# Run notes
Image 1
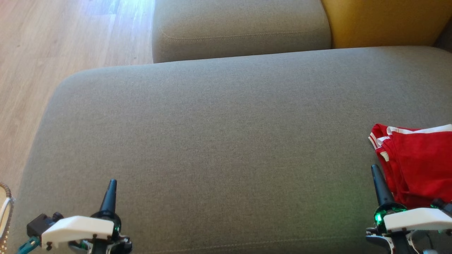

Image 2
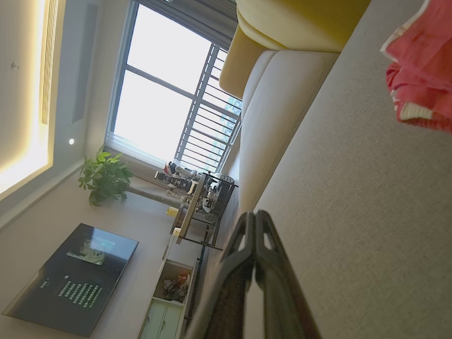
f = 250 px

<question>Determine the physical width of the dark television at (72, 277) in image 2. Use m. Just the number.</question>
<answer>0.78</answer>
